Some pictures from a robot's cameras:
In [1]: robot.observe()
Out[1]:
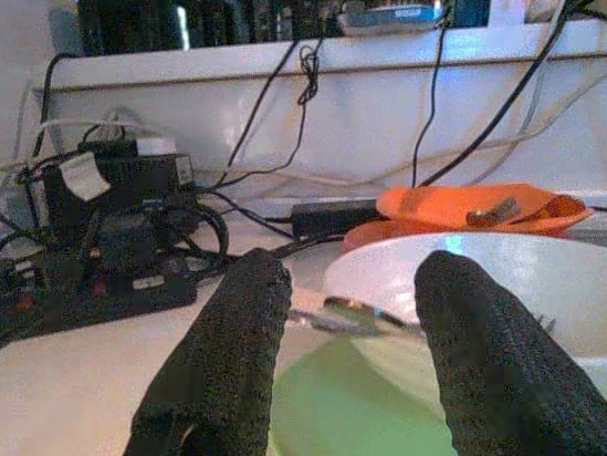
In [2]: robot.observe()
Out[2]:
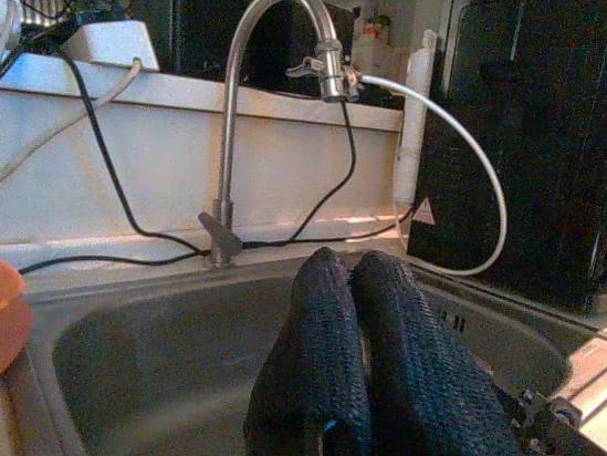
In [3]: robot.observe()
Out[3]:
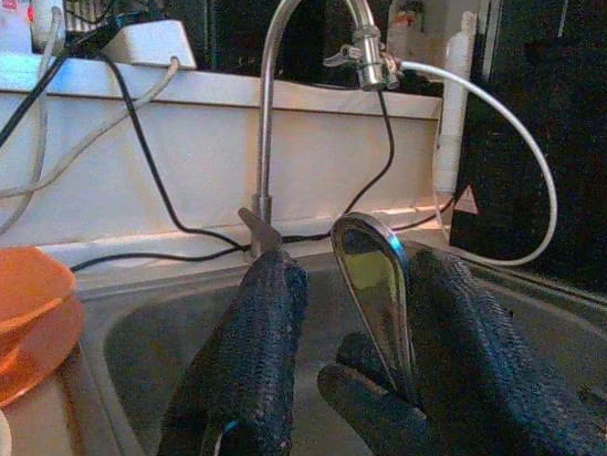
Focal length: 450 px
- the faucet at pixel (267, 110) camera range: 0.551 meters.
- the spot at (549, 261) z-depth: 0.588 meters.
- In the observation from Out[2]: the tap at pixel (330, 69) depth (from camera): 0.418 meters.
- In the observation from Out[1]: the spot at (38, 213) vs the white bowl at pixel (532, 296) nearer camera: The white bowl at pixel (532, 296).
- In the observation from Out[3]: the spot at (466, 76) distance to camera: 0.670 meters.
